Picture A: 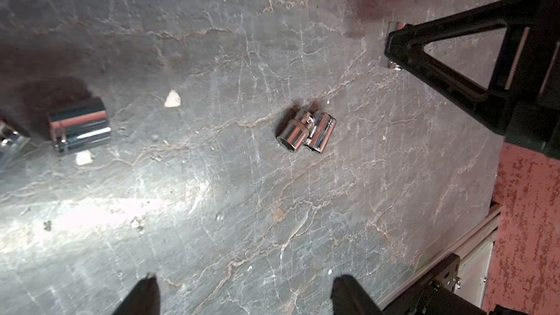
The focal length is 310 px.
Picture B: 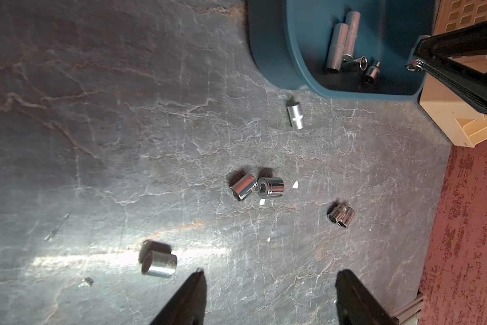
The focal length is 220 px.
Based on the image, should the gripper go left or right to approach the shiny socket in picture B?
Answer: right
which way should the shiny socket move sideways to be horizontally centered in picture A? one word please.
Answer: right
